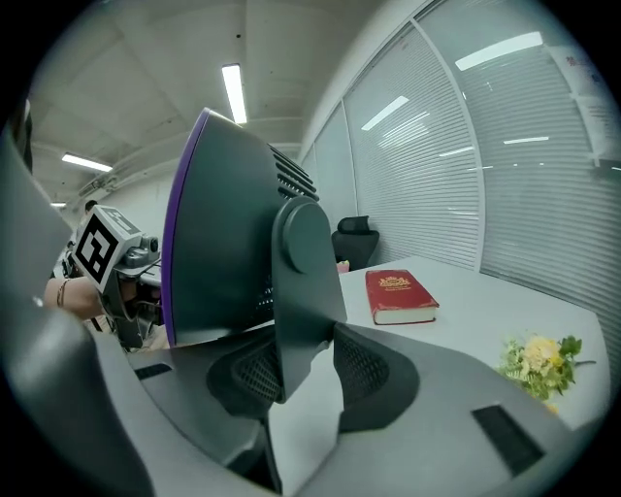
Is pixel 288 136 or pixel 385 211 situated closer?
pixel 385 211

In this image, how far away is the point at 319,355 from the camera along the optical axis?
0.280m

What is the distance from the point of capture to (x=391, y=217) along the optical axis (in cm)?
104.6

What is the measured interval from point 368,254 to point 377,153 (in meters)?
0.849

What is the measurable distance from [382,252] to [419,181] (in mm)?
647

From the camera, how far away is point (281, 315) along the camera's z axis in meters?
0.076

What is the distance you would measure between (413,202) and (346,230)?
67.6 centimetres

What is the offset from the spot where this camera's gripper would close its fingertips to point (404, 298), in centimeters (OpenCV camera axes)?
(26.2, 7.3, 25.7)

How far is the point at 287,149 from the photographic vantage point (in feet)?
10.270

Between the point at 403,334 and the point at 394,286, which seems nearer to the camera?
the point at 403,334

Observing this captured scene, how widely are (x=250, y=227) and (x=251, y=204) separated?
0.043ft

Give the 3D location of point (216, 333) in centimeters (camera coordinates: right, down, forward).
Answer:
(-5.1, 4.3, 6.4)

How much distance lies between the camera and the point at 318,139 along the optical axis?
2.064 metres

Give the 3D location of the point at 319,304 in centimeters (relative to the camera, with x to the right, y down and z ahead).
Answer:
(0.5, 3.6, 9.9)

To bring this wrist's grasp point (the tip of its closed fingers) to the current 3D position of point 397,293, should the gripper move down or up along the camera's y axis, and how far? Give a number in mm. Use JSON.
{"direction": "down", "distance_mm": 67}

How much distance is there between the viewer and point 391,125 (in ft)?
2.627

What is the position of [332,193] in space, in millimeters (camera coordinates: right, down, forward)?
(281, -851, 2006)

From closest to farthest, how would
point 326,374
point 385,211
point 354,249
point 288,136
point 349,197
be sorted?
point 326,374, point 385,211, point 354,249, point 349,197, point 288,136

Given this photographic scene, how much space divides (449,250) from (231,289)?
98.1 centimetres

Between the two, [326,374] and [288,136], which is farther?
[288,136]

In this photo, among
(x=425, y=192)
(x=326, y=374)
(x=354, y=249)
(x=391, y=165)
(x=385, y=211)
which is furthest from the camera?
(x=354, y=249)

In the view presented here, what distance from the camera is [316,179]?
247.5 centimetres

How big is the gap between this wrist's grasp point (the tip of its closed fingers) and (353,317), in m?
0.339

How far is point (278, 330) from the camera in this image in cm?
7.4

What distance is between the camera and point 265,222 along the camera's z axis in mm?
81

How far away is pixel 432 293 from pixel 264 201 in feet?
1.944

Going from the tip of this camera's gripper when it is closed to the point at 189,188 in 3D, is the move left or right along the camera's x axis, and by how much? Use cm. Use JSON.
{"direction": "left", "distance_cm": 4.8}
